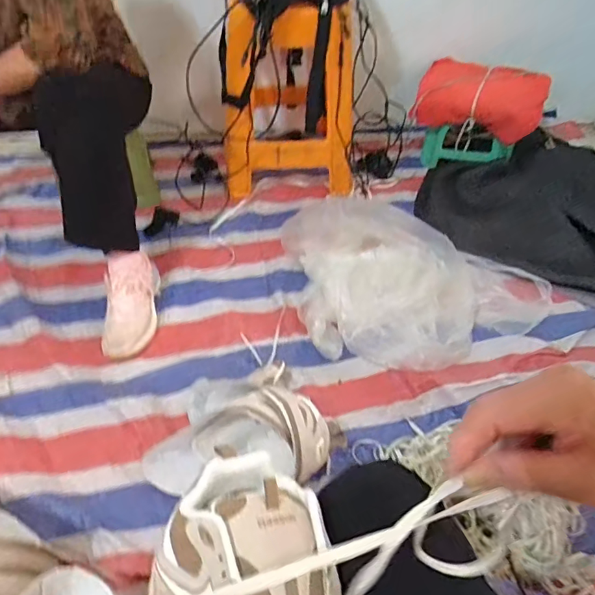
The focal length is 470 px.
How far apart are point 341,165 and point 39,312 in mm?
832

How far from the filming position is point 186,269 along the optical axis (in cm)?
114.9

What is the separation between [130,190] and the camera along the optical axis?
957mm

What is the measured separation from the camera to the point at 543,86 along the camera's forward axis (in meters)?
1.228

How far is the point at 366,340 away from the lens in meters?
0.947

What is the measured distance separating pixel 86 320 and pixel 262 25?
74.0 cm

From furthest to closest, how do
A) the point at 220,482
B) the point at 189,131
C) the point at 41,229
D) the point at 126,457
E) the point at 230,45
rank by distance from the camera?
1. the point at 189,131
2. the point at 41,229
3. the point at 230,45
4. the point at 126,457
5. the point at 220,482

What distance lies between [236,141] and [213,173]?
166 mm

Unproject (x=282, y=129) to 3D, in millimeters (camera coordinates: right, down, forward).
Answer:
(-50, -547, 1535)

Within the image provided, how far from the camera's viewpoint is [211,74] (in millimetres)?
1441

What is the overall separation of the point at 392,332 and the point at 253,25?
72.6 centimetres

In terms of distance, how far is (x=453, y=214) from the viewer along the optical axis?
4.821ft

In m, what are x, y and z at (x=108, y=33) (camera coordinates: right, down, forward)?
(-0.396, -0.553, 0.987)

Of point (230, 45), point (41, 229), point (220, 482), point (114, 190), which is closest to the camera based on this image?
point (220, 482)

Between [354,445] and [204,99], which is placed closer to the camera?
[354,445]

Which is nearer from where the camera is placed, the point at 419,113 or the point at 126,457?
the point at 126,457

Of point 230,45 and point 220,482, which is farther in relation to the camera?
point 230,45

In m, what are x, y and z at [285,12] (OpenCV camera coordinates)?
(-0.027, -0.649, 1.074)

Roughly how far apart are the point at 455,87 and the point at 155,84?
0.841 meters

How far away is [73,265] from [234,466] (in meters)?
0.864

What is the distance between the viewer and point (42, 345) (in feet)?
3.228

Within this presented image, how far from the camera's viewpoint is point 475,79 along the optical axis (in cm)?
122.5

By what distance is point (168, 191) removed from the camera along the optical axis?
135.3 cm
